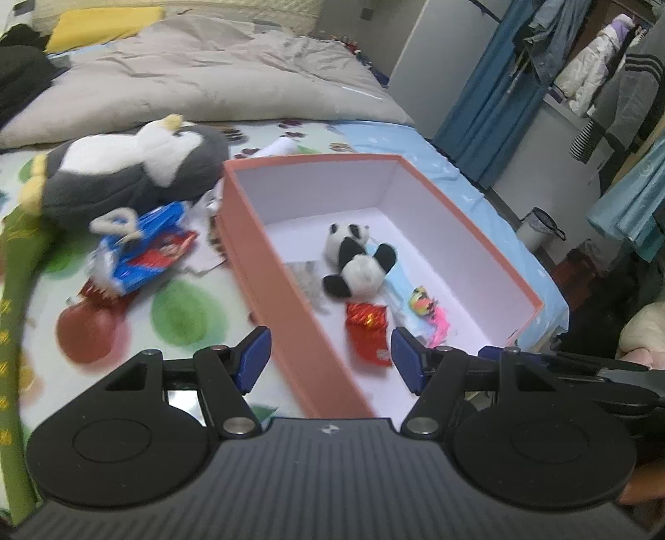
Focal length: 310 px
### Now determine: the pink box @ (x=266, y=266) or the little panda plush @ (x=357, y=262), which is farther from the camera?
The little panda plush

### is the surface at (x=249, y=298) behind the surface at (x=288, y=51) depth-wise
No

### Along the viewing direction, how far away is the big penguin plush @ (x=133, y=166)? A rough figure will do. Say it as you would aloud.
Thirty-four centimetres

